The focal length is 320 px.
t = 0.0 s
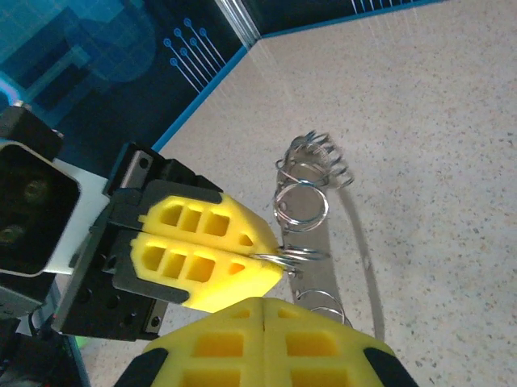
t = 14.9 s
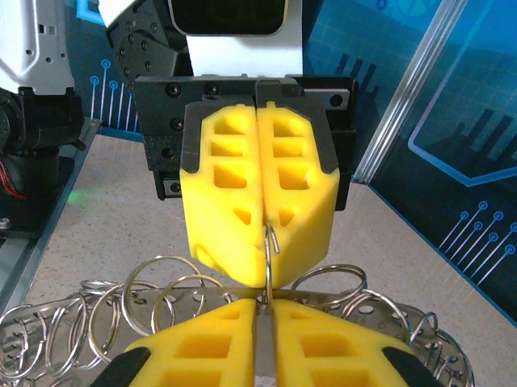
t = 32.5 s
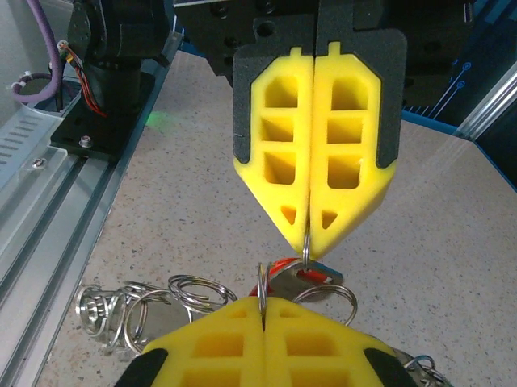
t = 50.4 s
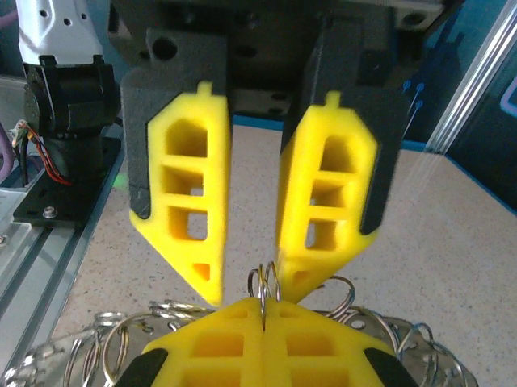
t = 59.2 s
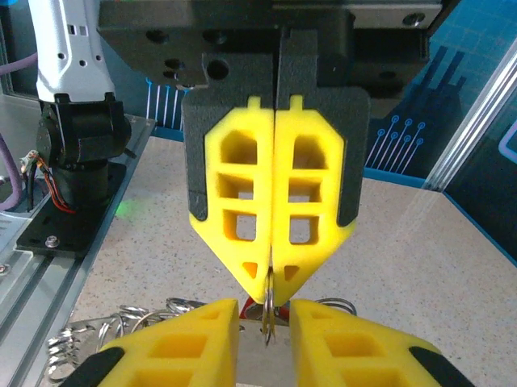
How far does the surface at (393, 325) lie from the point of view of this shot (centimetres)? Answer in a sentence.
The depth is 39.1 centimeters.
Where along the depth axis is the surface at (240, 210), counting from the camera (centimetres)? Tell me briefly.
9.4 centimeters from the camera.
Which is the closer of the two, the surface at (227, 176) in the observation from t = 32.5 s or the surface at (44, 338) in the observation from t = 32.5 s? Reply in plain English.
The surface at (44, 338) in the observation from t = 32.5 s, by the look of it.
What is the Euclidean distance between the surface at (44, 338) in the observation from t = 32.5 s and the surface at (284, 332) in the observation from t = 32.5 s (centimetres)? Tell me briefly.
Approximately 21.9 centimeters.
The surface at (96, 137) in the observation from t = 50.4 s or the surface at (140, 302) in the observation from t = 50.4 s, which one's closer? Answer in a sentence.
Pretty sure it's the surface at (140, 302) in the observation from t = 50.4 s.
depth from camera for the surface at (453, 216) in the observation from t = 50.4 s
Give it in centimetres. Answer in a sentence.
The depth is 53.5 centimeters.
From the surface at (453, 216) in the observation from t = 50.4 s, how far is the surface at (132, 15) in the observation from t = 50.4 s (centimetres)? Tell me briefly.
Roughly 58.9 centimeters.
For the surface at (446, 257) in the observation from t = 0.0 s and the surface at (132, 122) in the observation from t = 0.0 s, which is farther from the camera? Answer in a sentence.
That would be the surface at (132, 122) in the observation from t = 0.0 s.
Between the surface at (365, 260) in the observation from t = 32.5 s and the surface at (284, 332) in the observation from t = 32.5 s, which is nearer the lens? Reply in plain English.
Looks like the surface at (284, 332) in the observation from t = 32.5 s.
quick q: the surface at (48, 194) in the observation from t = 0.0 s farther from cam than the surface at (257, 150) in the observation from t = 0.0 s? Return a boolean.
False
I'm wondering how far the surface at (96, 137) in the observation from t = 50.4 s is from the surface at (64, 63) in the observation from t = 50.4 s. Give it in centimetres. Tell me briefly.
Roughly 9.0 centimeters in a straight line.
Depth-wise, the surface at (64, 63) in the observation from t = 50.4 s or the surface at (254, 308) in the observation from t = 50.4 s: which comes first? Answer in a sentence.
I'd say the surface at (254, 308) in the observation from t = 50.4 s.
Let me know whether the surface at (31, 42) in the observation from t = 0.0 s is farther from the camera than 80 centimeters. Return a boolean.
False
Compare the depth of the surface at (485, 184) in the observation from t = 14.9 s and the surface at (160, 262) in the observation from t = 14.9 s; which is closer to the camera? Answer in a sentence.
The surface at (160, 262) in the observation from t = 14.9 s sits closer.
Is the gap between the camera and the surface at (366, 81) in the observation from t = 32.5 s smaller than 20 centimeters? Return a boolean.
True
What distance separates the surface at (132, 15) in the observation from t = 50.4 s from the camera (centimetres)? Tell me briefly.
Roughly 7.7 centimeters from the viewpoint.
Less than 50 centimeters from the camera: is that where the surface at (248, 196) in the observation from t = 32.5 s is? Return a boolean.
True
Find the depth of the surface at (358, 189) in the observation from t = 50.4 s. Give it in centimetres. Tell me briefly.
Estimated at 8.7 centimeters.
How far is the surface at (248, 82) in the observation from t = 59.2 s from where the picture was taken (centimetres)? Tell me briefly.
Depth: 8.8 centimeters.
